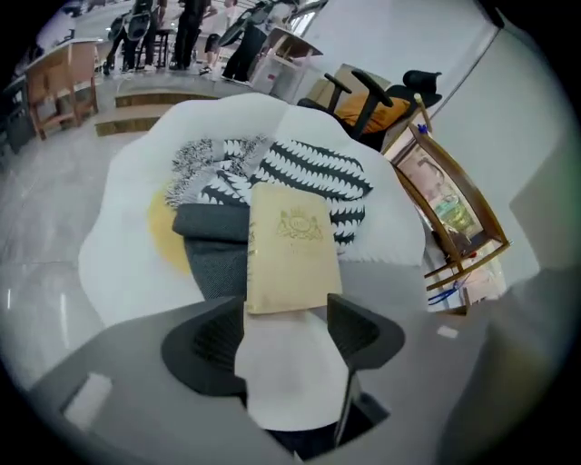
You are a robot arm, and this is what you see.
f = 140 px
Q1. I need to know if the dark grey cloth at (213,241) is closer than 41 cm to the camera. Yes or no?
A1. yes

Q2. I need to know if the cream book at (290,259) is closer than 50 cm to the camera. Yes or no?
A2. yes

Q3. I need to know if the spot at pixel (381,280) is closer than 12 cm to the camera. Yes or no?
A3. no

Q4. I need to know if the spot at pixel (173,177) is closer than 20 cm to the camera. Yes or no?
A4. no

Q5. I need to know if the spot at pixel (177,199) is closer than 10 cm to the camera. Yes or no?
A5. no

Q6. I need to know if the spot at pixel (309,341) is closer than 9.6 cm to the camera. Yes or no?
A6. no

